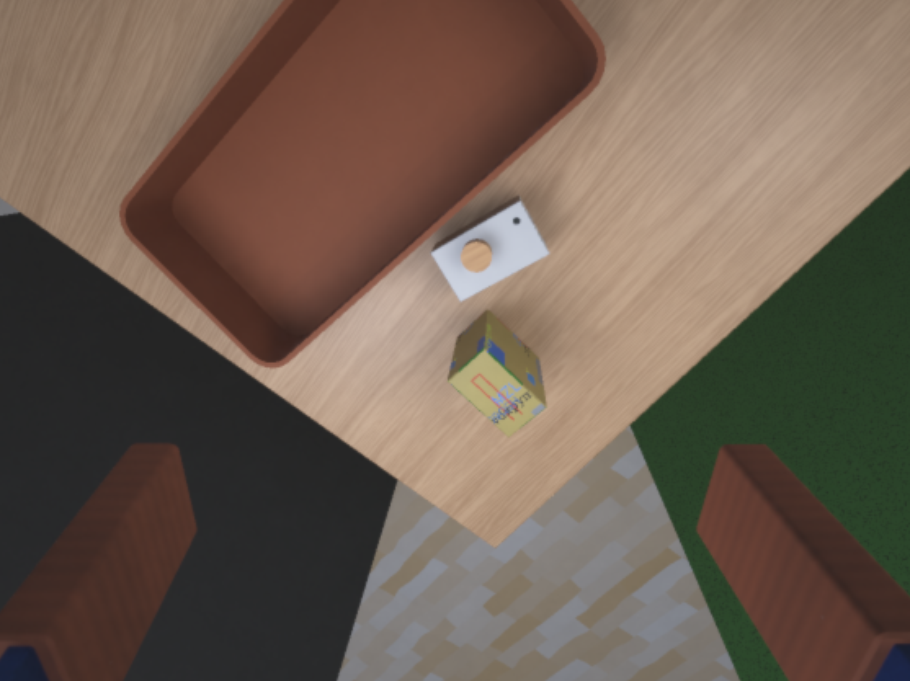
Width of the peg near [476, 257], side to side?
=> around 2.0 cm
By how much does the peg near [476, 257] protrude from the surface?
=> around 1.1 cm
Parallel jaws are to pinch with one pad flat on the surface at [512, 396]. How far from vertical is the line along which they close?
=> around 0 deg
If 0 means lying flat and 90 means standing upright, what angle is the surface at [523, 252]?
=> around 0 deg
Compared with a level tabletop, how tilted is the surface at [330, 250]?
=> around 0 deg
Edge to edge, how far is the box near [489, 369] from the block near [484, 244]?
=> around 2.2 cm
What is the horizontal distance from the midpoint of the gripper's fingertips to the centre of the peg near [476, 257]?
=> around 0.7 cm
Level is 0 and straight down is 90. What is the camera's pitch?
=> around 67 deg
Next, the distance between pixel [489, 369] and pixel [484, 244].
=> around 7.9 cm
